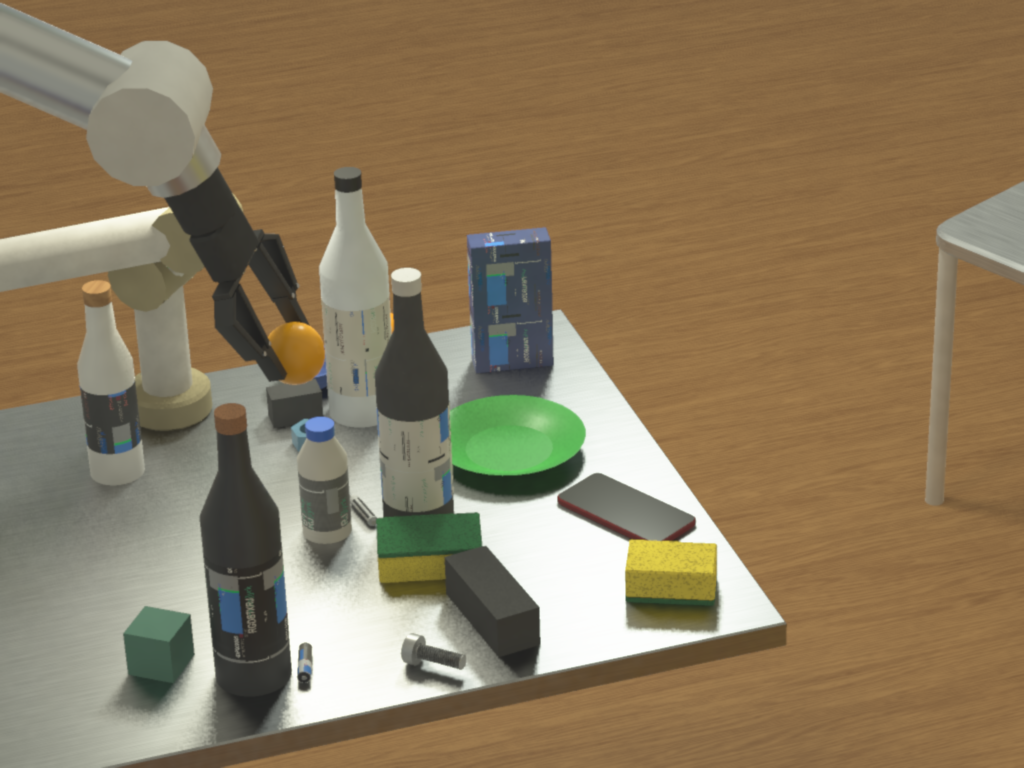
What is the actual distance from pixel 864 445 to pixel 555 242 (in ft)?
2.843

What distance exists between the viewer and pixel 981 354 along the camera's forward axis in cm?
460.5

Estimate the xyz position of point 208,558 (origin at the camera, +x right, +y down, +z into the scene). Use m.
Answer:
(-0.289, 0.166, 2.645)

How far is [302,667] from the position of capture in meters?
2.724

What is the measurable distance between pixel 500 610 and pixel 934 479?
1584 millimetres

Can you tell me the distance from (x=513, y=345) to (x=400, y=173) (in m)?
2.073

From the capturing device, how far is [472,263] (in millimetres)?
3171

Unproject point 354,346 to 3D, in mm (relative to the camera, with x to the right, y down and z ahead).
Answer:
(-175, -42, 3093)

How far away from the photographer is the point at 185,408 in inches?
123.59

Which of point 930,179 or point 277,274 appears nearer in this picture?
point 277,274

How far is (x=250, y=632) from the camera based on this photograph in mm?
2671

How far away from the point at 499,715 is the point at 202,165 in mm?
1398

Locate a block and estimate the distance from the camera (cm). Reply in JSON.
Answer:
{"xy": [294, 403], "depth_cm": 314.1}

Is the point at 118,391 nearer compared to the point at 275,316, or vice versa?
the point at 118,391

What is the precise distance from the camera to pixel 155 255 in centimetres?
302.7

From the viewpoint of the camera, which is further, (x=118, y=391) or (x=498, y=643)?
(x=118, y=391)

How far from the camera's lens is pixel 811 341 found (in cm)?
465.9

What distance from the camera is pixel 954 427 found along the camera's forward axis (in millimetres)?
4405
